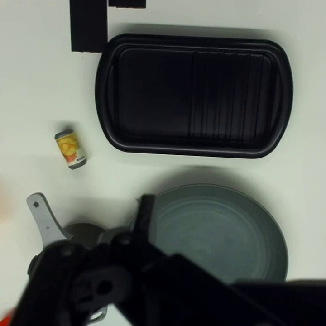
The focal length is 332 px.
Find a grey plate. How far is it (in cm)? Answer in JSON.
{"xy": [208, 231], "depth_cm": 50.7}
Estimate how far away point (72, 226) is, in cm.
50.1
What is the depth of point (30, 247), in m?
0.53
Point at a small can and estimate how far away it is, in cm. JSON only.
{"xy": [71, 149], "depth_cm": 45.9}
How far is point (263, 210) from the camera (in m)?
0.46
